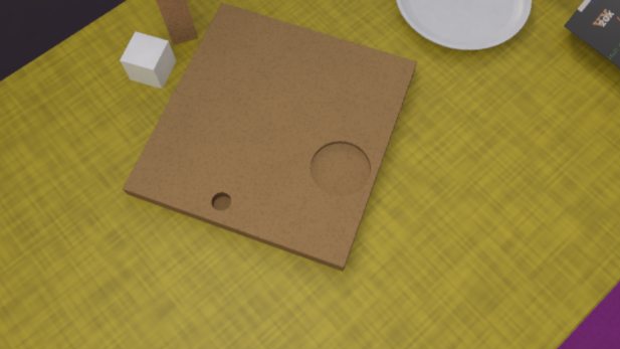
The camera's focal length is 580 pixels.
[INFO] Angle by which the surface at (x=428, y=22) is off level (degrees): 1
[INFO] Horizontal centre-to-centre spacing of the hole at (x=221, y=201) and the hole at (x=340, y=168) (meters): 0.109
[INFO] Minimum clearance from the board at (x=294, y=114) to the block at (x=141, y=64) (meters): 0.018
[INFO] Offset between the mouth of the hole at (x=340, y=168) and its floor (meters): 0.005
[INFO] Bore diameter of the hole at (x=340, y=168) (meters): 0.054
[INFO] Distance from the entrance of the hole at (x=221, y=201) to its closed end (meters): 0.010
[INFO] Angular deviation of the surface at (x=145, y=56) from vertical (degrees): 90
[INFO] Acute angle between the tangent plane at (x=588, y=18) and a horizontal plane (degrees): 51
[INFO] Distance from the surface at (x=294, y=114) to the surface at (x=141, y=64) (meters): 0.149
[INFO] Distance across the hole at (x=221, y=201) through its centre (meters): 0.017
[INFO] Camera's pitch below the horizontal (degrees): 67
